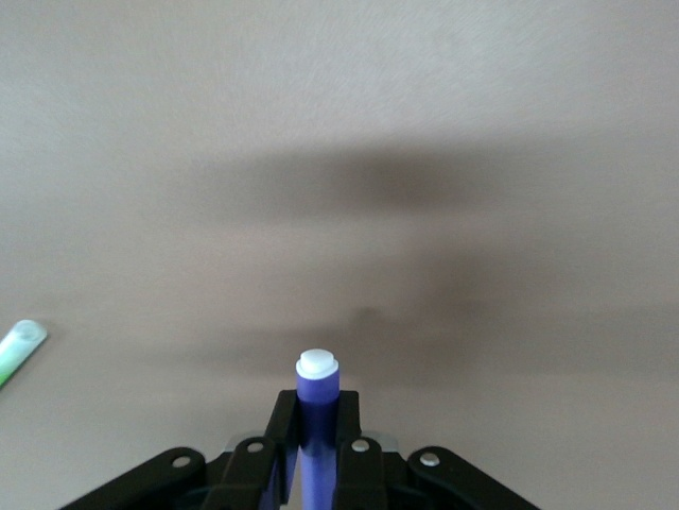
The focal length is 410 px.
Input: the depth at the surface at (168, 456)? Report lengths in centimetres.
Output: 11.0 cm
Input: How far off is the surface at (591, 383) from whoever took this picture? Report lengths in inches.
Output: 7.7 in
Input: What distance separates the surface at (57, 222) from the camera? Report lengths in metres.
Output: 0.206 m
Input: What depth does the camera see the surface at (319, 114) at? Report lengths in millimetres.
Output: 171 mm
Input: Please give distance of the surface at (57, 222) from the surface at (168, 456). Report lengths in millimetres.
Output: 154 mm
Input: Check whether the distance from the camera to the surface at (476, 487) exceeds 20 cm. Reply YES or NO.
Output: NO
